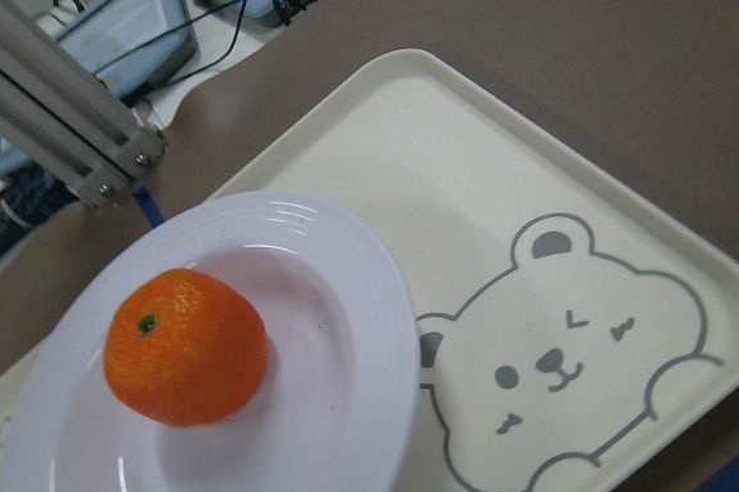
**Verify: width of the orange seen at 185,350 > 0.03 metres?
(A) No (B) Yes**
(B) Yes

